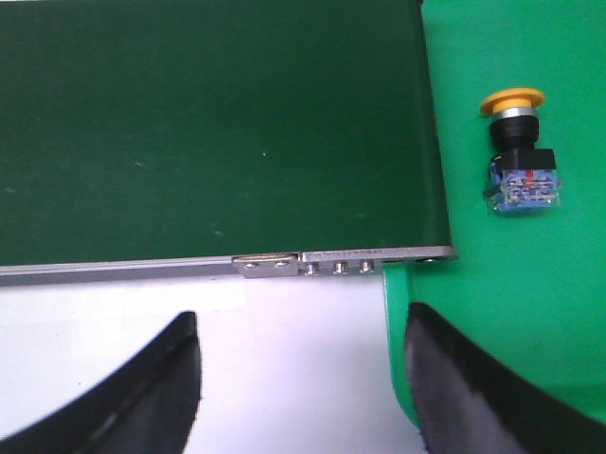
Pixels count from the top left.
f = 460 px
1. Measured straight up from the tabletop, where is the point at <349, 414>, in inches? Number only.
0
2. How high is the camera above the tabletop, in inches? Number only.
12
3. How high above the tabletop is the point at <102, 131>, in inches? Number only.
3
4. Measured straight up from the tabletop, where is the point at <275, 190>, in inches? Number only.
3
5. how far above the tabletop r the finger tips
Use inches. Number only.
7
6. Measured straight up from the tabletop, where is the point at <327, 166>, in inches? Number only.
3
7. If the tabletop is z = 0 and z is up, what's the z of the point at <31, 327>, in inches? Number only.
0
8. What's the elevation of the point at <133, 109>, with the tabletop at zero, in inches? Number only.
3
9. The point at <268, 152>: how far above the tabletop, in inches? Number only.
3
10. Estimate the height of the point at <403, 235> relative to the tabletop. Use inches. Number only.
3
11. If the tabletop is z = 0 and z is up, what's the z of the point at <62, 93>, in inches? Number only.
3
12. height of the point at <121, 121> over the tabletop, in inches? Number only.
3
